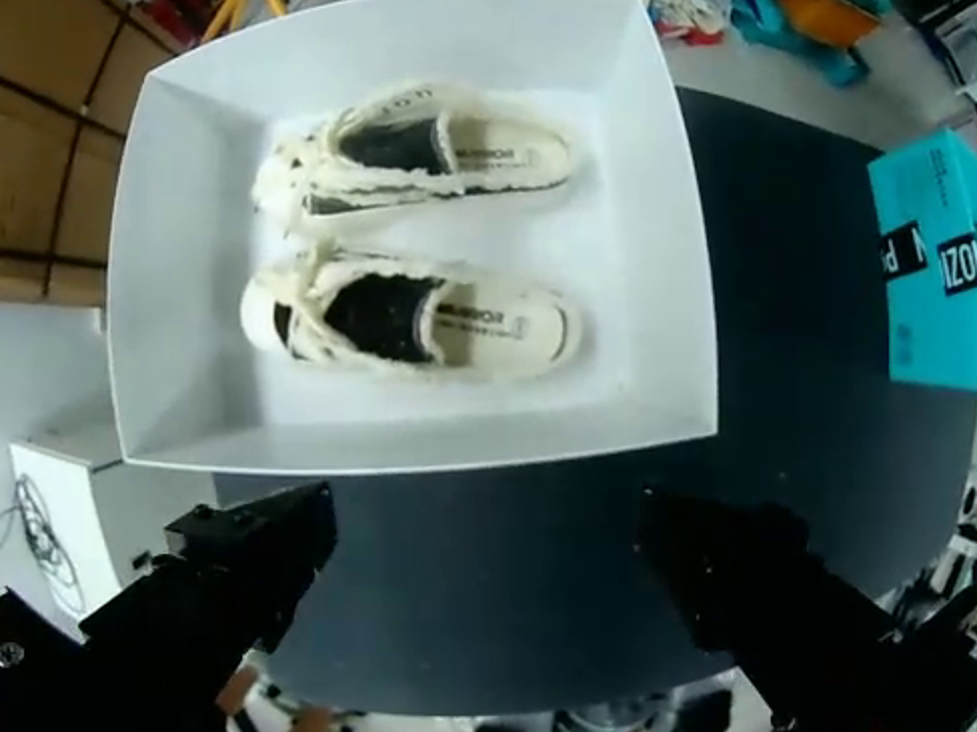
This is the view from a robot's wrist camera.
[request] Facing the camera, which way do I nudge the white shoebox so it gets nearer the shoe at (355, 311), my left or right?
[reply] Right
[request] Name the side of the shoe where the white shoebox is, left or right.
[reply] Right
